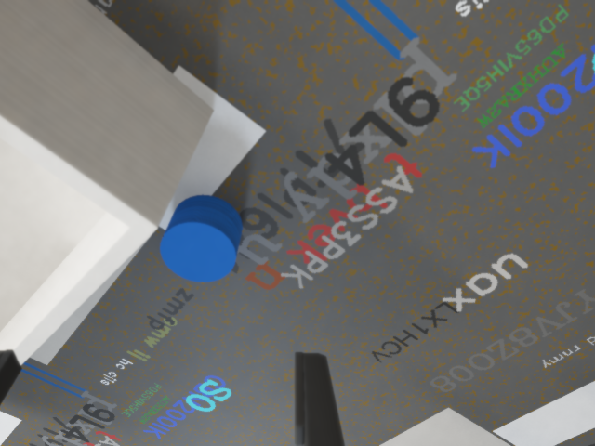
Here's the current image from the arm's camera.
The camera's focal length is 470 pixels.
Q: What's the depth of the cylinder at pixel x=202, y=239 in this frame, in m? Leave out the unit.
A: 0.186
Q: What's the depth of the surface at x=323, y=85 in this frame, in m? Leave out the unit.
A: 0.170
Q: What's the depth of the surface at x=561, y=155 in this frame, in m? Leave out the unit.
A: 0.183
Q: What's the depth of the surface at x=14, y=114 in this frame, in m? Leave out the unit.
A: 0.101
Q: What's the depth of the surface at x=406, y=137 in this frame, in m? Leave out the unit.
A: 0.181
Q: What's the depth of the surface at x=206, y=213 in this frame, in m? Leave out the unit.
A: 0.188
